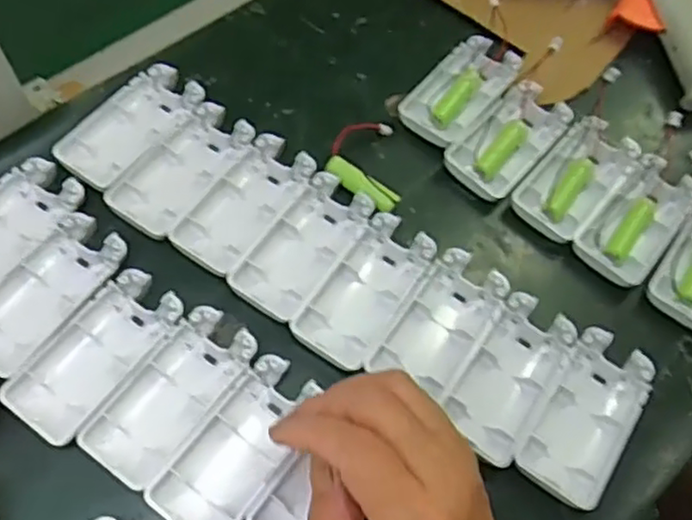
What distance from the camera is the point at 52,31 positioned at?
535 mm

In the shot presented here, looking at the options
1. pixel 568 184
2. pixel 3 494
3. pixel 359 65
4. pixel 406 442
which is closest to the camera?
pixel 406 442

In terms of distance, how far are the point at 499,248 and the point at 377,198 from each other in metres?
0.08

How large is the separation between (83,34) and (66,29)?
1.3cm

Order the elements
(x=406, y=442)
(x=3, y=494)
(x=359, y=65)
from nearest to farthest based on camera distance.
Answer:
(x=406, y=442), (x=3, y=494), (x=359, y=65)

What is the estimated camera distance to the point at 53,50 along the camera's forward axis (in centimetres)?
54.0

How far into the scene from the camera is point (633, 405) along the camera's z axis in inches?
14.34

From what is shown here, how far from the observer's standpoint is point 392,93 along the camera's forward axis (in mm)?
454

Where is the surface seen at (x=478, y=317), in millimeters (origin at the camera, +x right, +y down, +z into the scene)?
(76, 33, 389)

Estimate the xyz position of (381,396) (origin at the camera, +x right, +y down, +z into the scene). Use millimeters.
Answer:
(15, 58, 288)

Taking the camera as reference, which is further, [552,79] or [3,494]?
[552,79]

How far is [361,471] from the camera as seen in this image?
263 mm

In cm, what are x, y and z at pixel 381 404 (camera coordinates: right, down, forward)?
(1.5, 6.1, 28.6)

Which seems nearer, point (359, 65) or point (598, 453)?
point (598, 453)

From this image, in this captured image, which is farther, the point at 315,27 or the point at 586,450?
the point at 315,27

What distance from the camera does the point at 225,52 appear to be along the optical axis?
1.520 feet

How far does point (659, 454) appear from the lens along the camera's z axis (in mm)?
364

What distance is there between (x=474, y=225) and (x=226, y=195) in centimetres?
15.4

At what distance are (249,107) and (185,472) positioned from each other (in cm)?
23.3

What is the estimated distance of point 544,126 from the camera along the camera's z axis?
0.45 metres

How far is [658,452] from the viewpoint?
363 mm

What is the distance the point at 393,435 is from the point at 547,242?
191 mm

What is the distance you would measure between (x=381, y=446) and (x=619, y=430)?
0.516ft
